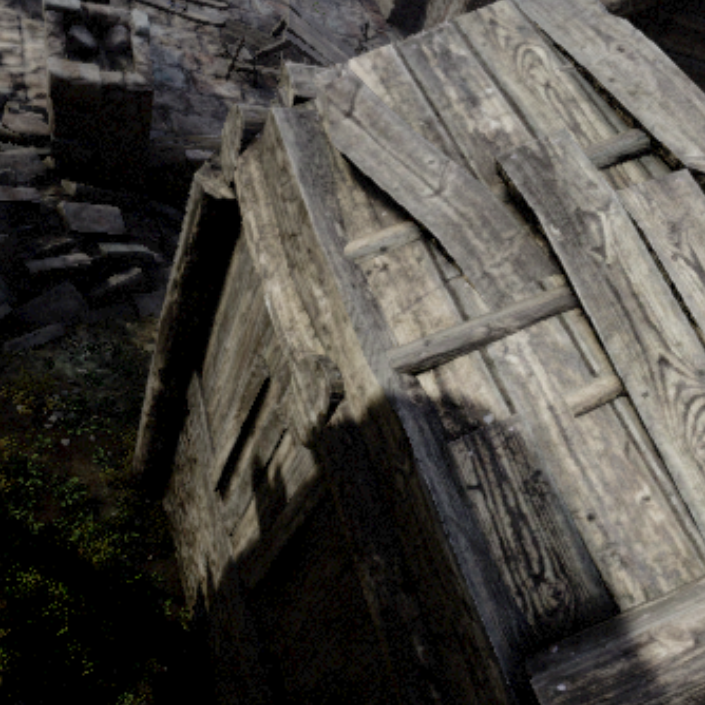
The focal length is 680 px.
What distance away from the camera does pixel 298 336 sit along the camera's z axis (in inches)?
169

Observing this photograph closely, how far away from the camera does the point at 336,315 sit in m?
3.99

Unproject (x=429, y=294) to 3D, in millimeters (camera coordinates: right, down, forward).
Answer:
(455, -297, 3892)

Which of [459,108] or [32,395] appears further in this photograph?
[32,395]

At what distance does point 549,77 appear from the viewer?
4.73 metres

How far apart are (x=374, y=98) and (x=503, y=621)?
11.2 ft

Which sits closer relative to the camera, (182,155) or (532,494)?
(532,494)

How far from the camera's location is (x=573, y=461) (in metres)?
3.05

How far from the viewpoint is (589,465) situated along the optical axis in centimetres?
302

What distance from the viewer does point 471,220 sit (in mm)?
4000

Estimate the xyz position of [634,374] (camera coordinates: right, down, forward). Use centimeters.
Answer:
(135, 11, 312)

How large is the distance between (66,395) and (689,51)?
8.30m

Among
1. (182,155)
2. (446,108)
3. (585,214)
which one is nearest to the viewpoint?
(585,214)

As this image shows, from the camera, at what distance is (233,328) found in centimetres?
595

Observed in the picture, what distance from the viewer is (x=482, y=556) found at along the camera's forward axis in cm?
281

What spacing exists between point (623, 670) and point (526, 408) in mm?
1394

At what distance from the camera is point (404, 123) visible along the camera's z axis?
4.51 meters

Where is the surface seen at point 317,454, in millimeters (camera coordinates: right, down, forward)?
(-201, 667, 4252)

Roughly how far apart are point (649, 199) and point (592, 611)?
229cm

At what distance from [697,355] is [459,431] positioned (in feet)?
3.94

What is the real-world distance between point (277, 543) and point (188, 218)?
2883 mm

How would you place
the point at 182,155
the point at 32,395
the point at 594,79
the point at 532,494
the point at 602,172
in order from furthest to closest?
the point at 182,155 > the point at 32,395 > the point at 594,79 > the point at 602,172 > the point at 532,494

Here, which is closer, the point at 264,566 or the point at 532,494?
the point at 532,494
